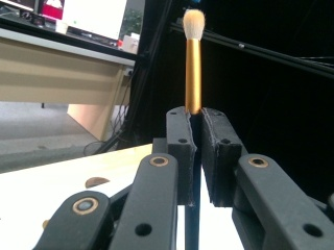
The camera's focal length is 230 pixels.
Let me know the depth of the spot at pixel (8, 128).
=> 165.7 centimeters.
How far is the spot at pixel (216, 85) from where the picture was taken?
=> 118.8 centimeters.
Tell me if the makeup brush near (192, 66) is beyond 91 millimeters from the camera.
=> Yes.
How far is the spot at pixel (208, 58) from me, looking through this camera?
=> 120.4 centimeters.
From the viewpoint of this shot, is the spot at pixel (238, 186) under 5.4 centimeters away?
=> No.
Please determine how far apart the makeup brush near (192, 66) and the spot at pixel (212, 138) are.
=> 4.7 centimeters.
